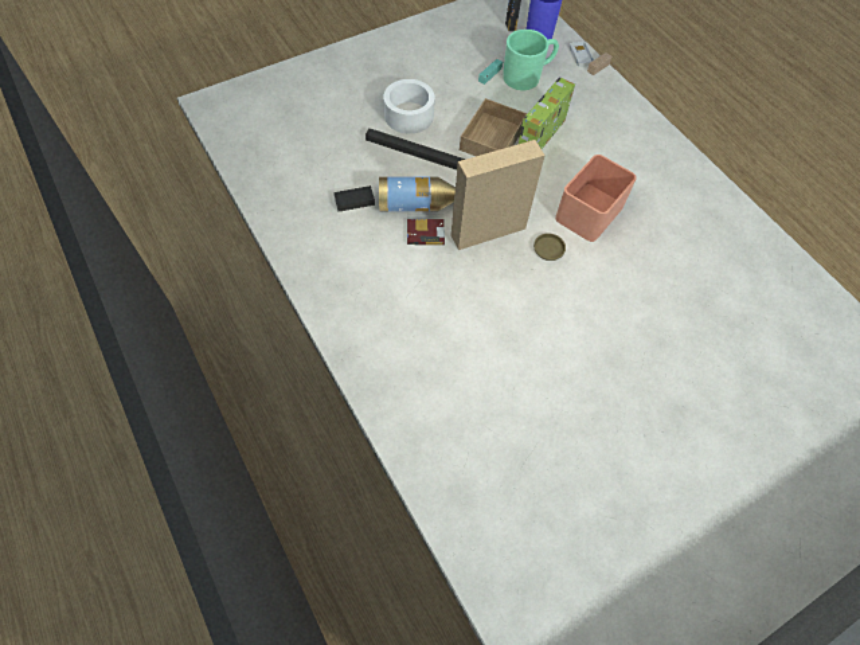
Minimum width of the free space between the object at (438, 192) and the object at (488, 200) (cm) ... 4
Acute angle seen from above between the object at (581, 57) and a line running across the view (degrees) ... 78
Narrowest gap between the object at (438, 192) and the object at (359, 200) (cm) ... 1
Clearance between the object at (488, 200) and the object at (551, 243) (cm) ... 3
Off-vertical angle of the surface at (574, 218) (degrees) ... 0
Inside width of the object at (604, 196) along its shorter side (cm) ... 8
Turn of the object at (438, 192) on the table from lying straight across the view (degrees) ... 1
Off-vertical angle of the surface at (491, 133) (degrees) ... 90
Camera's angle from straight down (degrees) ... 29
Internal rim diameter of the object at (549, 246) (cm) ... 5
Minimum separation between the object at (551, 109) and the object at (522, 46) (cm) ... 7
